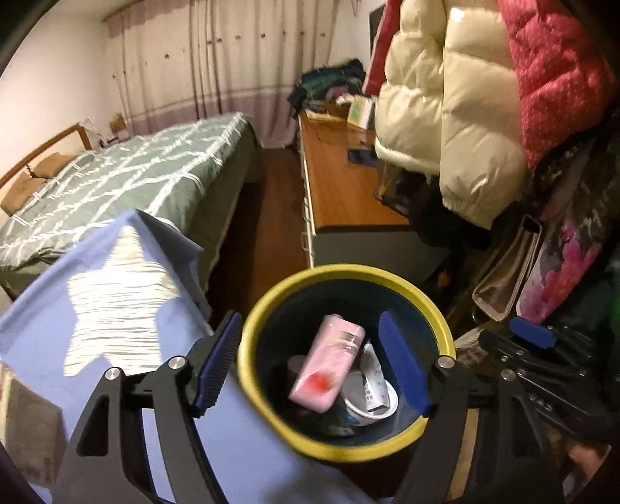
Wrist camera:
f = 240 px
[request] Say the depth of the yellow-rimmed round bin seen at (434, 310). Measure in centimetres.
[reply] about 25.1 centimetres
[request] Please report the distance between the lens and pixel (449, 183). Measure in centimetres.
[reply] about 24.9 centimetres
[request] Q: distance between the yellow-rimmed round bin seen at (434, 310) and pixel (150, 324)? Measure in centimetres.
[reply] about 30.9 centimetres
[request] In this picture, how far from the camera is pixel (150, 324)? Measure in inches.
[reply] about 7.3 inches
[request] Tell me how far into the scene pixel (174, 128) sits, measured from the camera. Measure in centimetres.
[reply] about 162.3 centimetres
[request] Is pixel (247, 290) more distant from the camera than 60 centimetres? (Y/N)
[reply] Y
